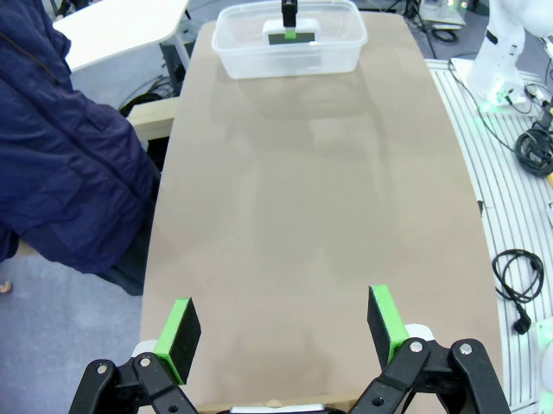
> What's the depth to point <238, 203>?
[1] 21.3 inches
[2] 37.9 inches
[1] 21.3 inches
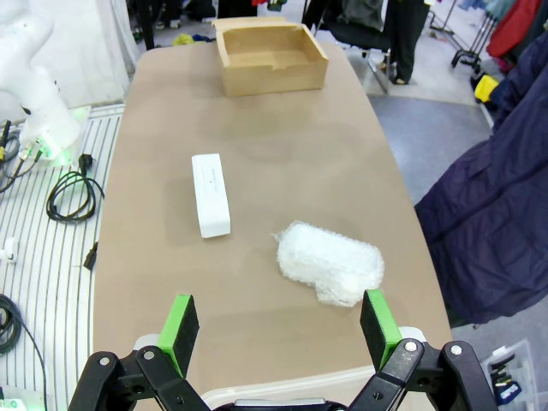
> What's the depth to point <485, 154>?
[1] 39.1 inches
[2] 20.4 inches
[2] 20.4 inches
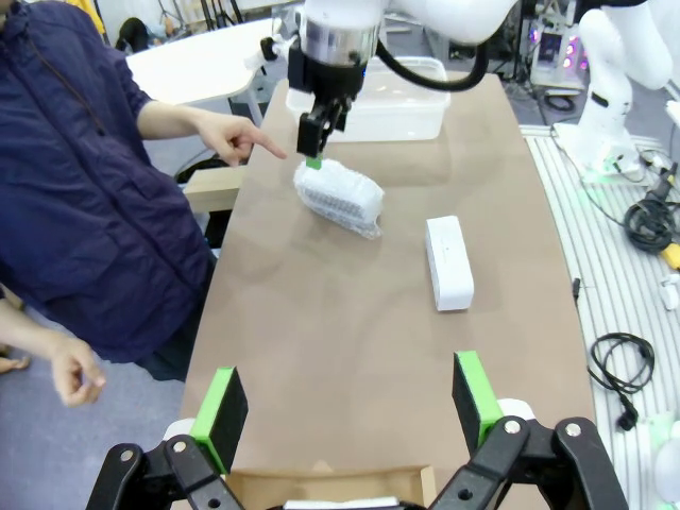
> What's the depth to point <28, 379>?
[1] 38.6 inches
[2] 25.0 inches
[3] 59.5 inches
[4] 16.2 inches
[3] 59.5 inches
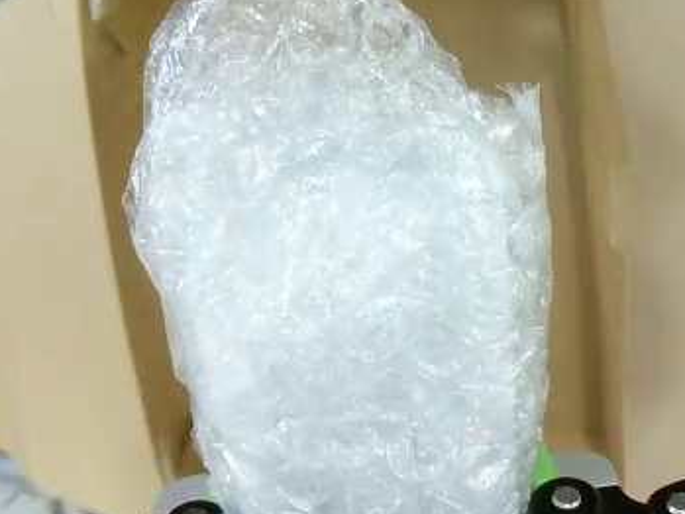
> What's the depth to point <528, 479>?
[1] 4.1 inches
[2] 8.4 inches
[1] 4.1 inches
